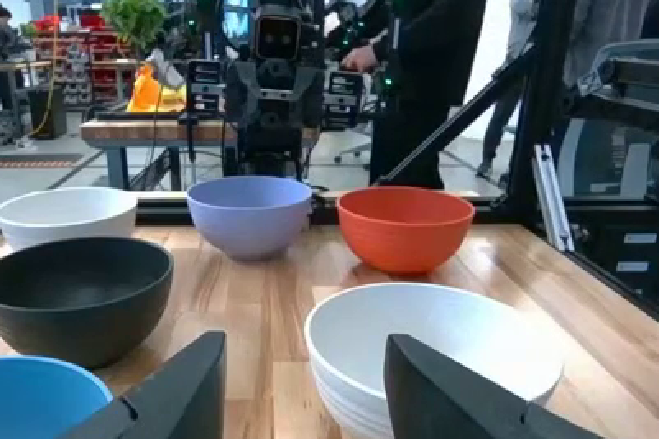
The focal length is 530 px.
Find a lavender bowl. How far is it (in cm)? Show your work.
Position in the image: (250, 211)
Endpoints: (193, 218), (306, 218)
Size in the image = 306 − 193 = 113 px
Real size ≈ 12.6 cm
Depth = focal length × real size ÷ size in the image = 530 × 12.6 ÷ 113 = 59.1 cm
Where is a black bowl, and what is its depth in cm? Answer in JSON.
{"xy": [74, 293], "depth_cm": 46.8}
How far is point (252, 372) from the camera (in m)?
0.41
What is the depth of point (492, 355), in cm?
35.8
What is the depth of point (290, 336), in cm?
46.3
